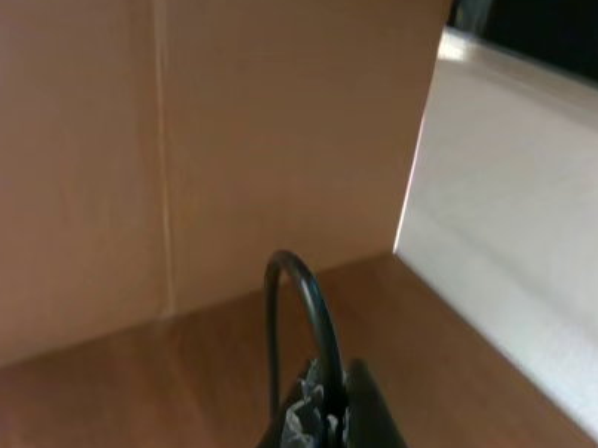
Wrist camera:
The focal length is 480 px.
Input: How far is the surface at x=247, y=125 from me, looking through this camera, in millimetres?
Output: 609 millimetres
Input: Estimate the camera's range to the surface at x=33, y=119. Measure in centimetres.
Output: 49.1 centimetres
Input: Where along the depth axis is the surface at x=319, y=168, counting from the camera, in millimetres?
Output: 708 millimetres
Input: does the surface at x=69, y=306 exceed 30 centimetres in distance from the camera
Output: yes
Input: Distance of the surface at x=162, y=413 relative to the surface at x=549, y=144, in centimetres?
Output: 57.4 centimetres
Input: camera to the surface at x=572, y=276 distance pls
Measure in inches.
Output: 22.9 inches
